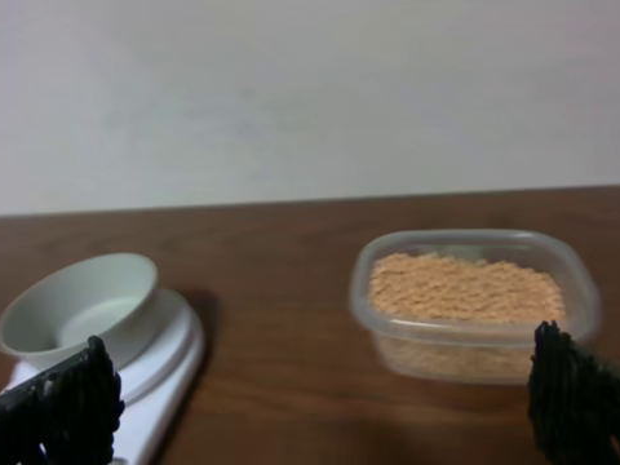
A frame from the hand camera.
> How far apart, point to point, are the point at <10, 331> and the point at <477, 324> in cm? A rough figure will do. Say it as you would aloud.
thirty-four centimetres
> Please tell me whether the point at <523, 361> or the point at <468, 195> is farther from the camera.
the point at <468, 195>
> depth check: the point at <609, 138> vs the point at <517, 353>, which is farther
the point at <609, 138>
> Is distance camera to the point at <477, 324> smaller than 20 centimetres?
no
